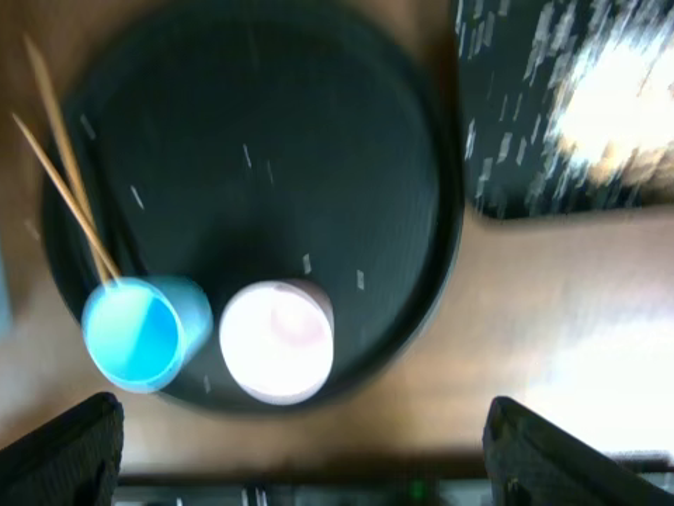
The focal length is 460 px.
The point at (476, 298) is how far from the camera?
A) 14.8 inches B) 8.5 inches
A) 14.8 inches

I want to know how far the point at (553, 273) is from the point at (523, 212).
A) 1.1 inches B) 2.1 inches C) 0.6 inches
B) 2.1 inches

how far is the point at (525, 148) from the point at (476, 298) in real life
A) 2.5 inches B) 4.8 inches C) 1.3 inches D) 9.1 inches
B) 4.8 inches

How far does the camera sit from the point at (504, 83)?
A) 3.5 inches B) 5.6 inches C) 14.0 inches D) 8.8 inches
C) 14.0 inches

What is the distance between the camera and the point at (669, 204)?
A) 21.6 inches B) 13.7 inches C) 33.8 inches
B) 13.7 inches

What depth would a depth sensor at the camera report for the point at (542, 384)?
A) 14.7 inches B) 22.3 inches
A) 14.7 inches

